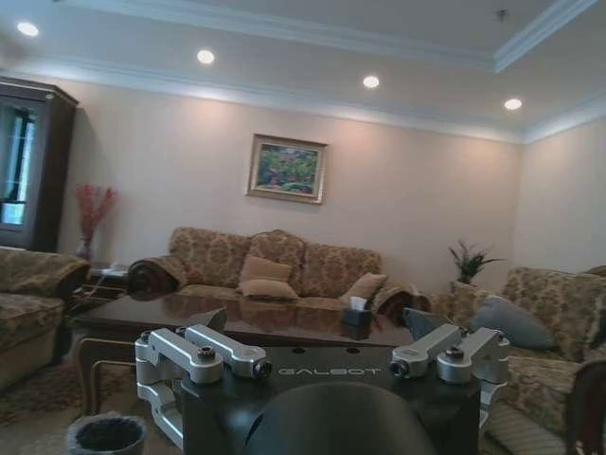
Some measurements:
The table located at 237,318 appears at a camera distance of 78 inches.
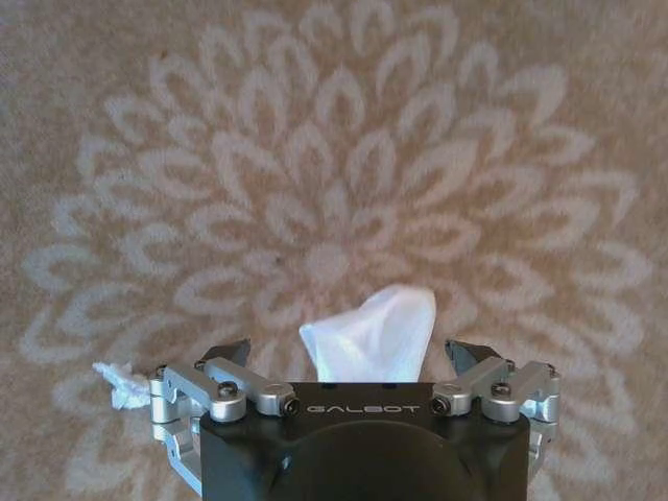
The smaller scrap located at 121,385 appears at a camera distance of 11 inches.
